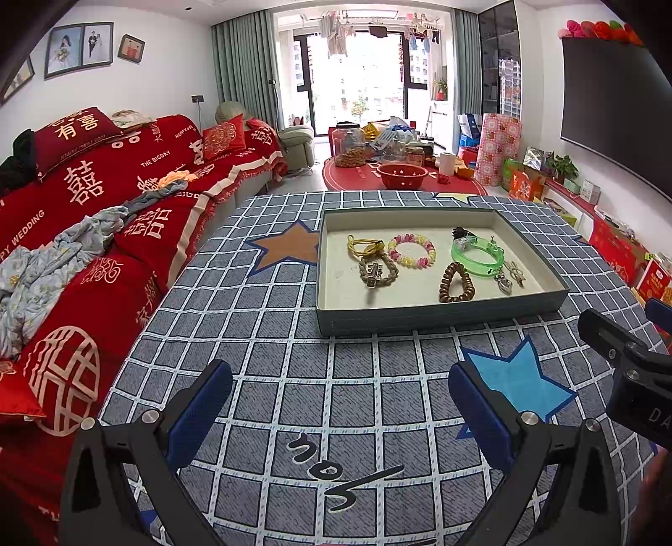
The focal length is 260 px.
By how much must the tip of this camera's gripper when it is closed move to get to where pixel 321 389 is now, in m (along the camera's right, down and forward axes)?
(-0.014, 0.048, 0.069)

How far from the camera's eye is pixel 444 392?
0.186 metres

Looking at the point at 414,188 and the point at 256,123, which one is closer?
the point at 414,188

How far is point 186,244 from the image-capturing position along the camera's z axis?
921 mm

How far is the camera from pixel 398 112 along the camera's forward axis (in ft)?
12.538

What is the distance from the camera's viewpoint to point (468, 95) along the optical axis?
7.612ft

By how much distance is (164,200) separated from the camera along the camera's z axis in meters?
0.951

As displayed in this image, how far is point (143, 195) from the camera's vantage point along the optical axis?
3.299ft

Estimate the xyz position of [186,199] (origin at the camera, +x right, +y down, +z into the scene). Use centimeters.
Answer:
(-69.4, -40.1, 98.2)

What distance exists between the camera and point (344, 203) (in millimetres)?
494

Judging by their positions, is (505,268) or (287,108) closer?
(505,268)

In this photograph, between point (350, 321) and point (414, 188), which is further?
point (414, 188)

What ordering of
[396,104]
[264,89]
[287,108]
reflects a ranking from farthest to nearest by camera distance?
[396,104] → [287,108] → [264,89]

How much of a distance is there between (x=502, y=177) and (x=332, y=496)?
286.6cm

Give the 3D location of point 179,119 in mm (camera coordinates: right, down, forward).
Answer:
(-1358, -1430, 1541)

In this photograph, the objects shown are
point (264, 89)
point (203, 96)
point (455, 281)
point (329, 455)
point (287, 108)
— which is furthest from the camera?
point (287, 108)

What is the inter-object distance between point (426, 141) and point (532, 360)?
4.799 ft

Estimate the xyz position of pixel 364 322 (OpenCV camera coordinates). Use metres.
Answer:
(0.023, 0.031, 0.228)

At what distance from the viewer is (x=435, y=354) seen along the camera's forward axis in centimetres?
21.6

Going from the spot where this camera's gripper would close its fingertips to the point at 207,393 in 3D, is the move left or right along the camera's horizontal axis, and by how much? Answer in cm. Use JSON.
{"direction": "left", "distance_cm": 4.9}

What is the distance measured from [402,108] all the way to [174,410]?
5.073 metres

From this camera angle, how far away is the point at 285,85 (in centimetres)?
287.5

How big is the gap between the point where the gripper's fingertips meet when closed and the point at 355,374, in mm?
88

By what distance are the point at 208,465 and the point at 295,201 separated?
48.7 centimetres

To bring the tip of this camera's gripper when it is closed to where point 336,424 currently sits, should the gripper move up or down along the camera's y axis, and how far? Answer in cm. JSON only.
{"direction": "down", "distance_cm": 6.7}

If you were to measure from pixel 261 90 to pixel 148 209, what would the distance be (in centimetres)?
263.8

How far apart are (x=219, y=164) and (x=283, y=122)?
6.415ft
